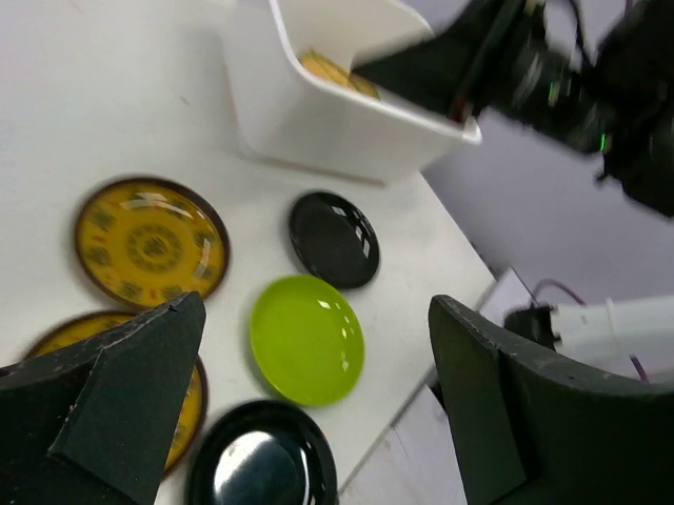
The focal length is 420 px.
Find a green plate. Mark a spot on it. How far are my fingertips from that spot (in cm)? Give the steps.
Where the fingertips would meet: at (314, 303), depth ≈ 14.9 cm
Green plate: at (308, 344), depth ≈ 47.0 cm
Ahead = object depth − fingertip depth = 47.0 − 14.9 = 32.1 cm
Right of the fingertips ≈ -1.9 cm
Down from the fingertips ≈ 8.3 cm
Straight-line distance = √(ahead² + right² + down²) = √(32.1² + (-1.9)² + 8.3²) = 33.2 cm
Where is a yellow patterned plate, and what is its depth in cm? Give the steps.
Pixel: (151, 241)
Edge pixels: (77, 254), (225, 228)
Size in pixels = √((225 − 77)² + (254 − 228)²) = 150 px
Physical size ≈ 14.7 cm
Depth = focal length × physical size ÷ size in pixels = 420 × 14.7 ÷ 150 = 41.2 cm
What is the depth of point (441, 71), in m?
0.287
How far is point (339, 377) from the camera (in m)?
0.470
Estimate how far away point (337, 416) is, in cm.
45.9
